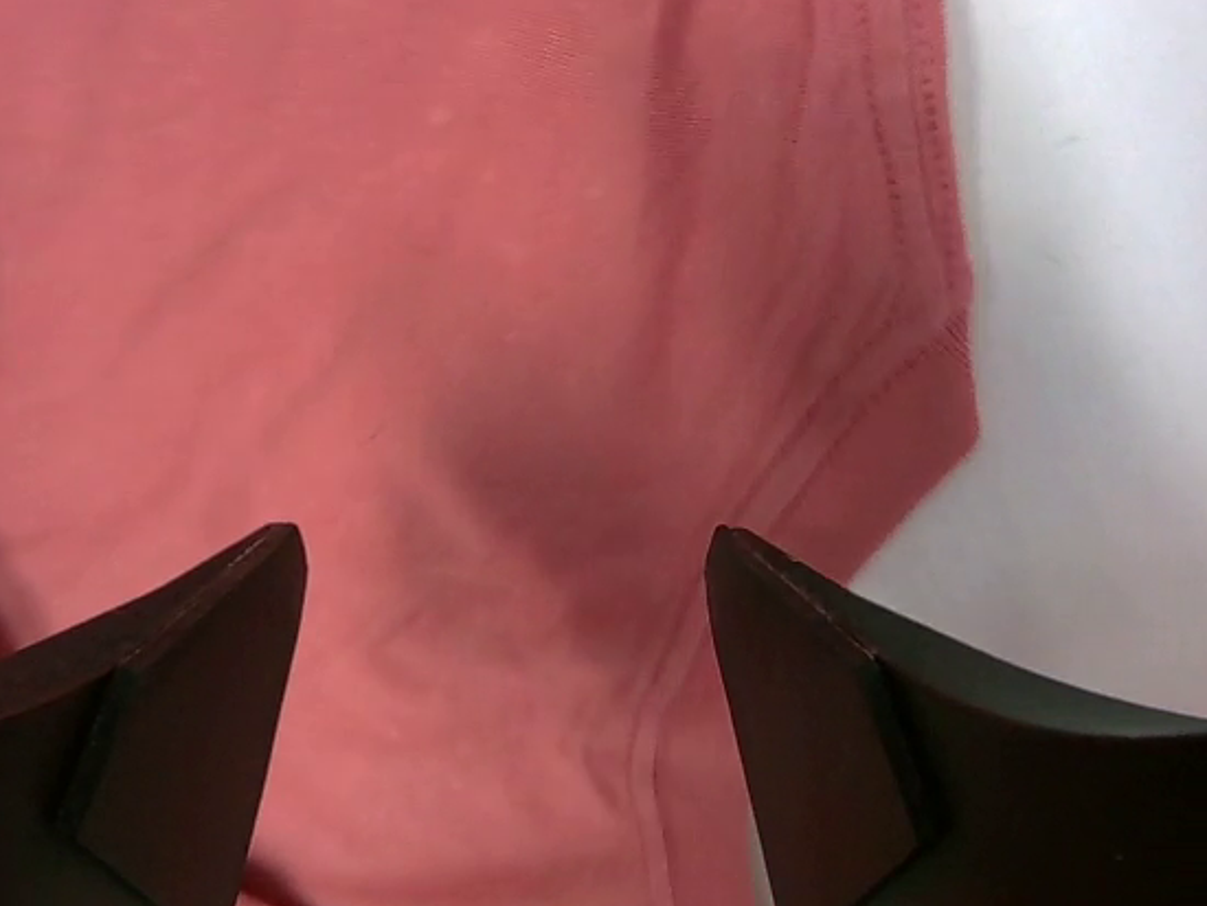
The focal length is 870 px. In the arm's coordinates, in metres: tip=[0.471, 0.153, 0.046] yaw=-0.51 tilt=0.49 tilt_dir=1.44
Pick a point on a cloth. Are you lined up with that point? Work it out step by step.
Cloth: pixel (422, 224)
Spot straight below the gripper: (538, 449)
Gap right in the image ~ -0.022 m
Gap up in the image ~ 0.046 m
Image right, in the arm's axes = (cos(yaw), sin(yaw)) = (cos(-0.51), sin(-0.51)) = (0.873, -0.488)
Image up, in the arm's axes = (-sin(yaw), cos(yaw)) = (0.488, 0.873)
Move = gap right * image right + gap up * image up = -0.022 * (0.873, -0.488) + 0.046 * (0.488, 0.873) = (0.003, 0.051) m
New position = tip + move = (0.471, 0.153) + (0.003, 0.051) = (0.474, 0.204) m
Distance to move = sqrt(0.003**2 + 0.051**2) = 0.051 m
Lined up (within 0.02 m)? 0.051 >= 0.02, so no
